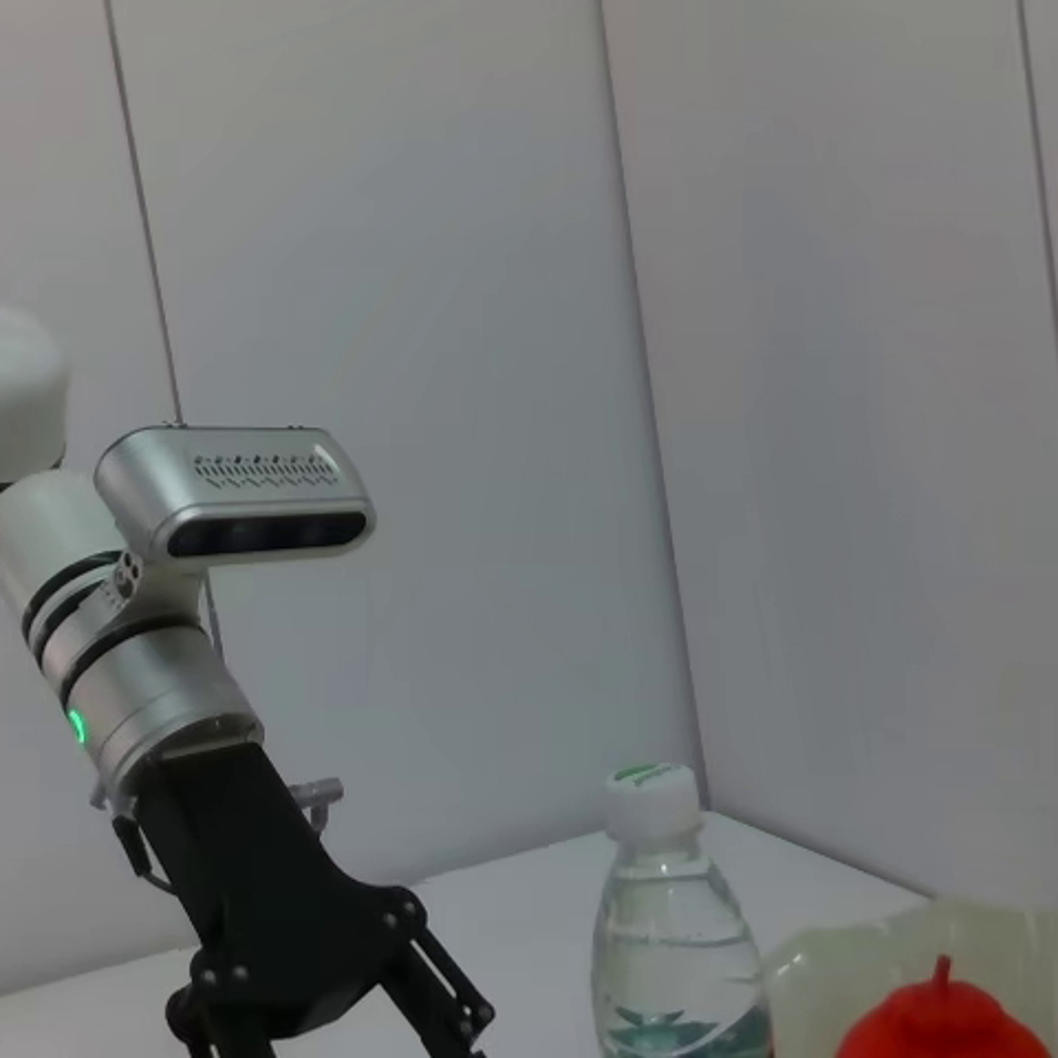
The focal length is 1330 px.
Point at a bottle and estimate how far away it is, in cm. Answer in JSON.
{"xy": [664, 929], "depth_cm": 44.7}
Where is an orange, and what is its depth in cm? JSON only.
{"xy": [946, 1026], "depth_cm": 48.9}
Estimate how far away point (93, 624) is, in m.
0.459
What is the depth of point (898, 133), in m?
0.690
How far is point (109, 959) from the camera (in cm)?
86.1
